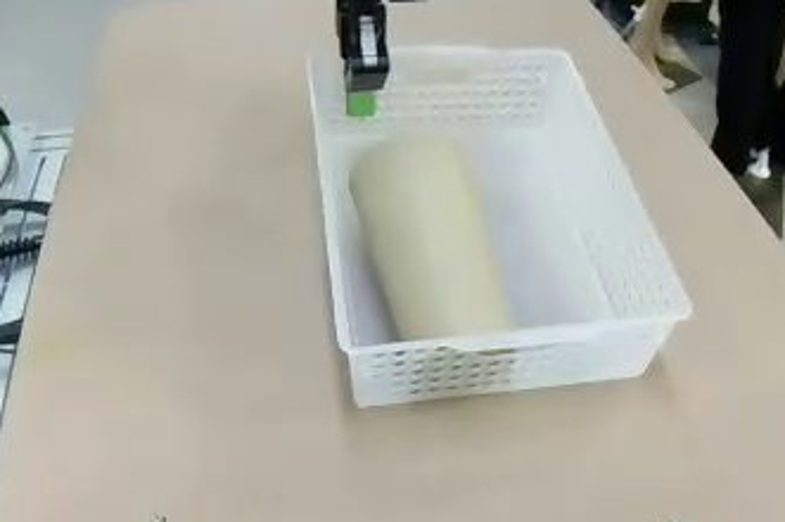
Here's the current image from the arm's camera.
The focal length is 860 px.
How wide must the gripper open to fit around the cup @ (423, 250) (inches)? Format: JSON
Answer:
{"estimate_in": 2.9}
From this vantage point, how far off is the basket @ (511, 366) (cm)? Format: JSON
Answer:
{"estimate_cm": 51.1}
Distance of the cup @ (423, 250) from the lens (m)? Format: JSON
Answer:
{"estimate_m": 0.514}
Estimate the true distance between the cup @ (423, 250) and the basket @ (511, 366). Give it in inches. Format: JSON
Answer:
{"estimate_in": 3.4}
